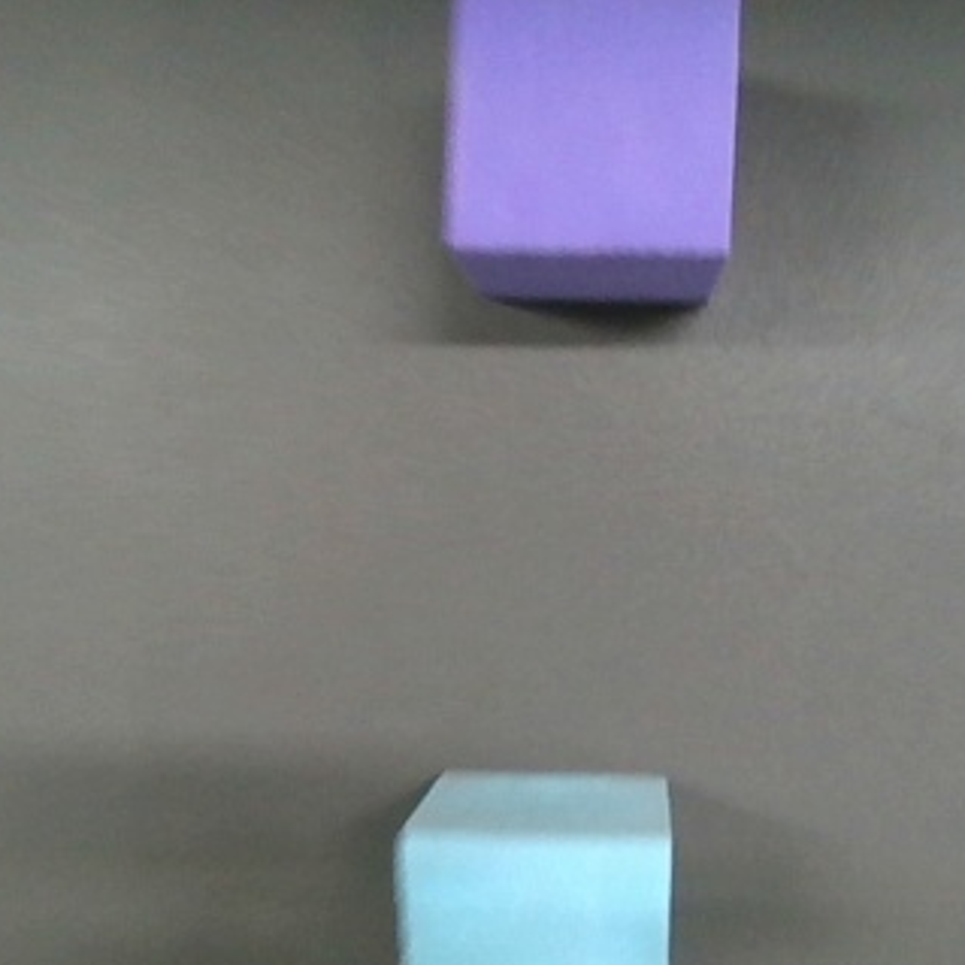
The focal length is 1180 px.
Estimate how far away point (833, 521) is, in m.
0.303
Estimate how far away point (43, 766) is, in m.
0.329
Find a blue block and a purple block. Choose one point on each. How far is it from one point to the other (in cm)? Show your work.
Blue block: at (539, 933), depth ≈ 24.7 cm
Purple block: at (594, 128), depth ≈ 24.9 cm
Gap in the image plane ≈ 17.1 cm
Depth gap = 24.9 - 24.7 = 0.2 cm
Distance = √(gap in the image plane² + depth gap²) = √(17.1² + 0.2²) = 17.1 cm
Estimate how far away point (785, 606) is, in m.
0.305
